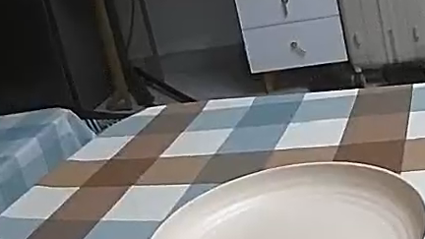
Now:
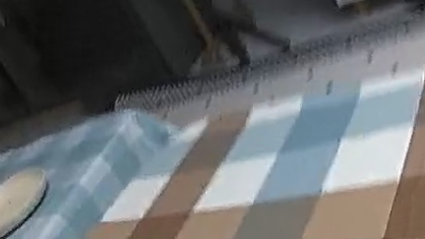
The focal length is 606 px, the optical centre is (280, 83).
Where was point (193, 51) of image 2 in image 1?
[101, 92]
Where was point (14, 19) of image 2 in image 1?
out of view
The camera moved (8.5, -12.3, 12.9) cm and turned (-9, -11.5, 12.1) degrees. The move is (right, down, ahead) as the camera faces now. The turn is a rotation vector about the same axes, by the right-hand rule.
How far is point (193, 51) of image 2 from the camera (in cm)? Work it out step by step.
Match in image 1: (101, 92)
Lens distortion: too large to triangulate
Depth by eye ≈ 236.4 cm
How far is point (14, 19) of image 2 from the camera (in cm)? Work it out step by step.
Match in image 1: out of view, so can't triangulate
Depth by eye ≈ 245.3 cm
